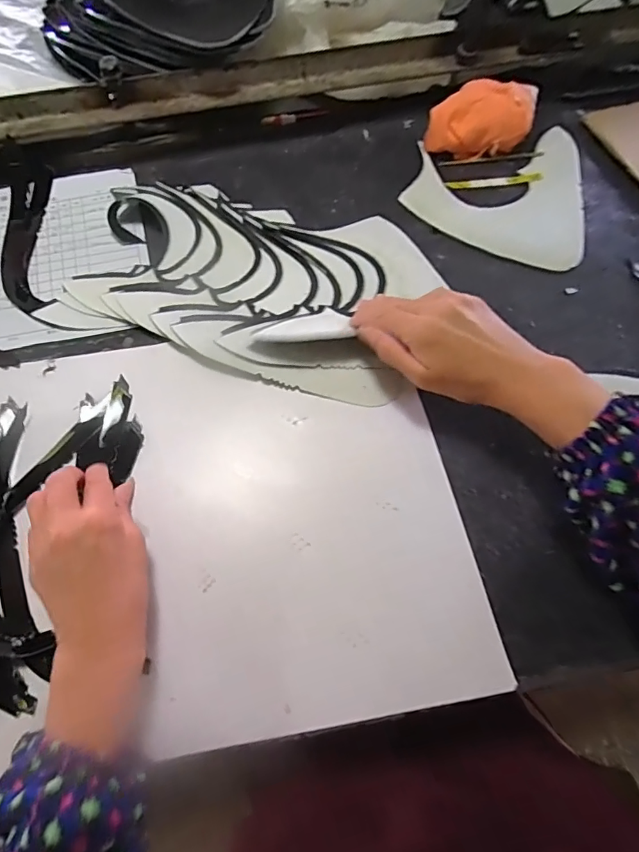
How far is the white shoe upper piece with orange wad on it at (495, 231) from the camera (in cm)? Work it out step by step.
Edges: (398, 199), (584, 199)
True size ≈ 19.3 cm
Size in the image = 584 − 398 = 186 px
Focal length ≈ 480 px
Depth = focal length × true size ÷ size in the image = 480 × 19.3 ÷ 186 = 49.8 cm
